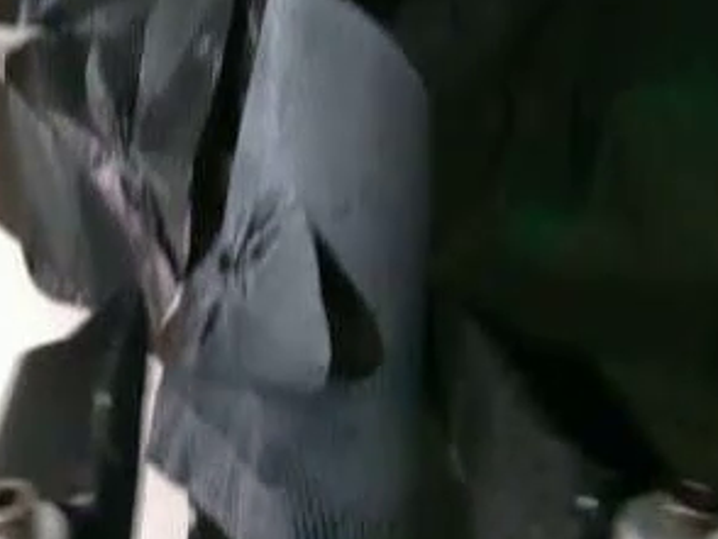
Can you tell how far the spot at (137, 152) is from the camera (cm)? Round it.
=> 14 centimetres
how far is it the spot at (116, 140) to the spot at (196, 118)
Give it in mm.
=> 16 millimetres
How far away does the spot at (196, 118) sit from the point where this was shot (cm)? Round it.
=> 13 centimetres
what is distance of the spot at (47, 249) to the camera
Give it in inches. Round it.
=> 6 inches
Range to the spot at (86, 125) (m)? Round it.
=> 0.14 metres
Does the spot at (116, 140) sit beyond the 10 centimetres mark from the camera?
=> Yes
